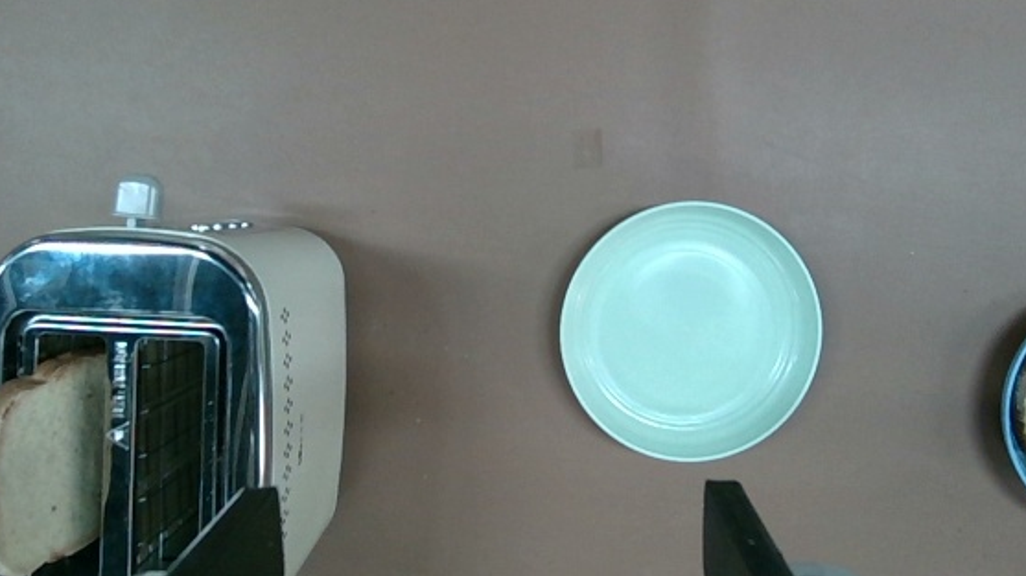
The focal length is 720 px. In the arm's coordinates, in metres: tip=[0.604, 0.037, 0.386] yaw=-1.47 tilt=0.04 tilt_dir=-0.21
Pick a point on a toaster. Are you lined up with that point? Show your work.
Toaster: at (223, 389)
Spot straight below the gripper: (524, 283)
Offset right in the image: about -0.157 m
Offset up in the image: about -0.029 m
Image right, in the arm's axes = (cos(yaw), sin(yaw)) = (cos(-1.47), sin(-1.47)) = (0.101, -0.995)
Image up, in the arm's axes = (-sin(yaw), cos(yaw)) = (0.995, 0.101)
Move = offset right * image right + offset up * image up = -0.157 * (0.101, -0.995) + (-0.029) * (0.995, 0.101) = (-0.045, 0.153) m
New position = tip + move = (0.604, 0.037) + (-0.045, 0.153) = (0.559, 0.190) m
Distance to move = sqrt((-0.045)^2 + 0.153^2) = 0.159 m
Lined up (within 0.02 m)? 0.159 >= 0.02, so no
